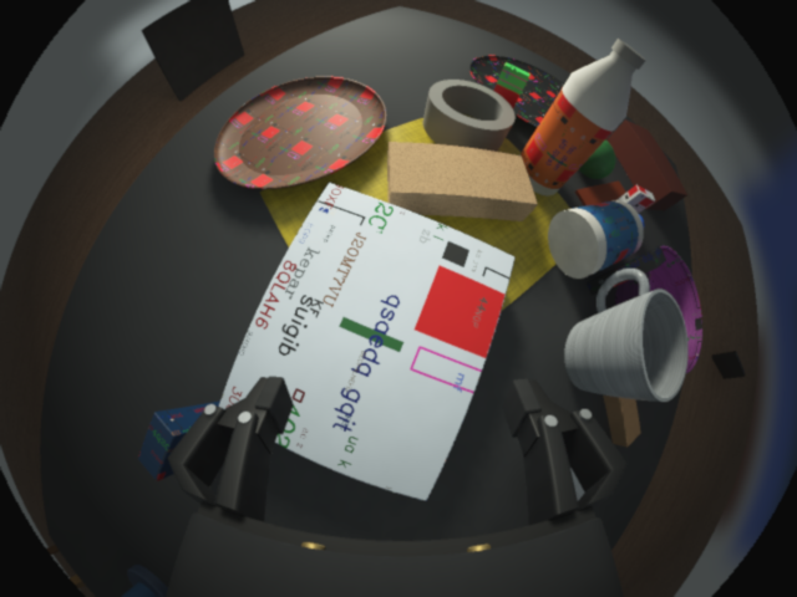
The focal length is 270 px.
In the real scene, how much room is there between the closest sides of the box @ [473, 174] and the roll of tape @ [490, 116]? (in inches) 0.8
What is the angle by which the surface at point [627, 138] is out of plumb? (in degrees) 0
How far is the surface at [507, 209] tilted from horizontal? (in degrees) 90
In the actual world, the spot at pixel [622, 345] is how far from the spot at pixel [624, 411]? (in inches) 4.7
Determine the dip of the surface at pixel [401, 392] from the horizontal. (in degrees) 0
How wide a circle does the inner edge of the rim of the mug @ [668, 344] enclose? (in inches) 3.4
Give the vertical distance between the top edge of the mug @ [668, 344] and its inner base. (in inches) 3.9
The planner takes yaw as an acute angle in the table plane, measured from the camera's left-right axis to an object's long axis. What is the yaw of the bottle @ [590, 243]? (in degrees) 19
